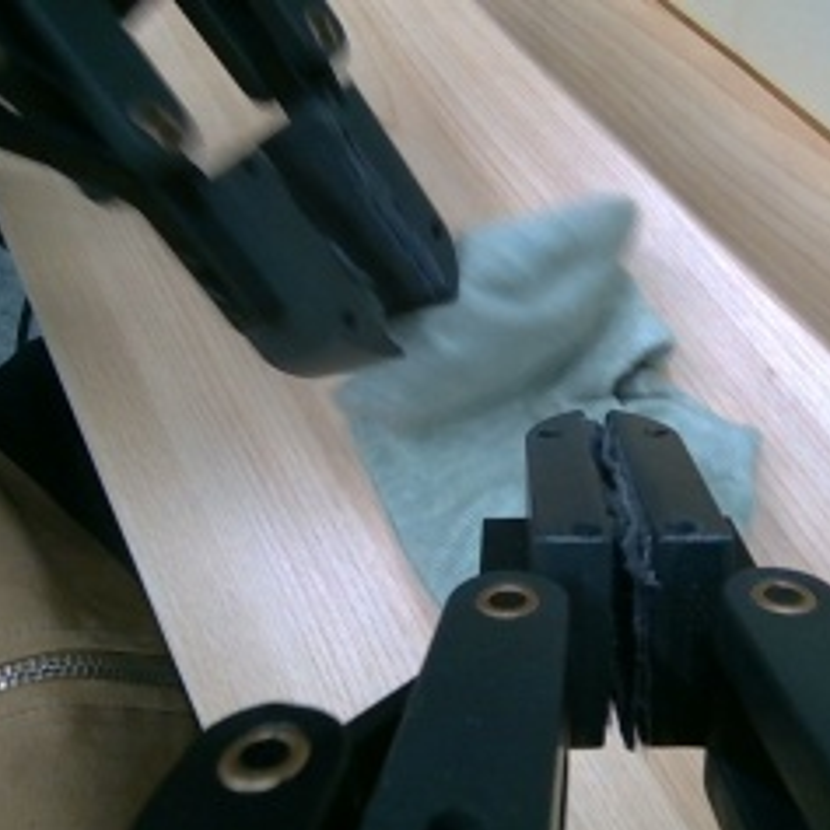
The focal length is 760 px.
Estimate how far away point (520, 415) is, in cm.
18.5
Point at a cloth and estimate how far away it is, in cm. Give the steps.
Pixel: (551, 341)
Edges: (376, 481), (670, 347)
Size in pixels = √((670 - 376)² + (481 - 347)²) = 323 px
Physical size ≈ 8.0 cm
Depth = focal length · physical size / size in pixels = 760 · 8.0 / 323 = 18.8 cm
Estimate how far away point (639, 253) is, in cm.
20.6
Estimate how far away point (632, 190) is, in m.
0.214
